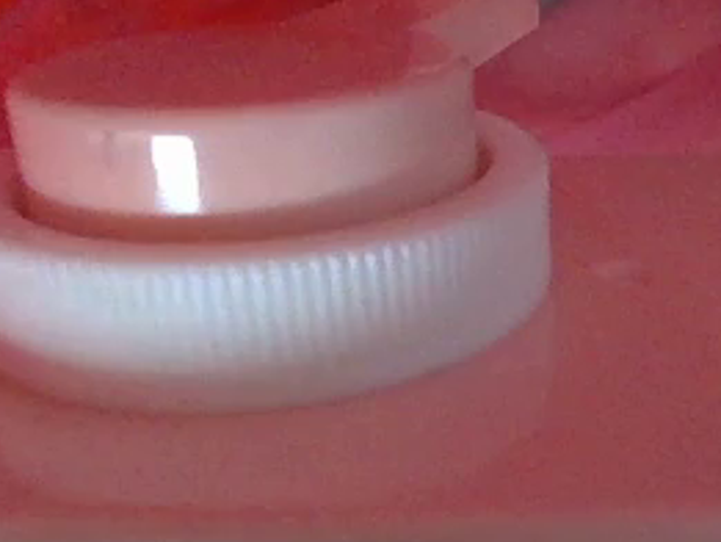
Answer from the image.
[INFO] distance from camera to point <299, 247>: 6.4 cm
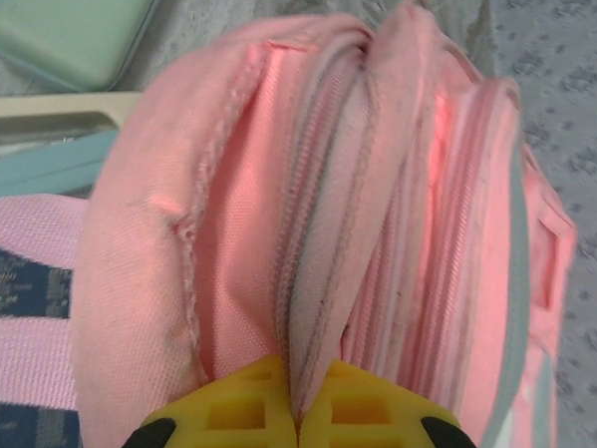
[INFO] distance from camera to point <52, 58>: 23.0 cm
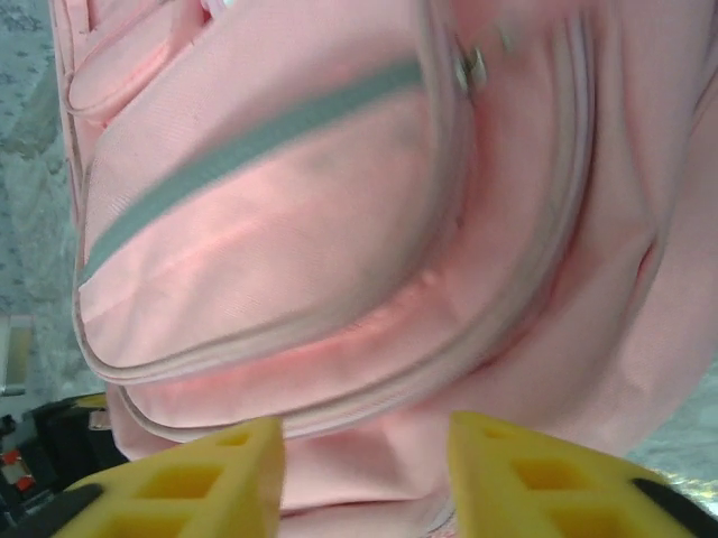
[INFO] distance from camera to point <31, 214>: 61.0 cm
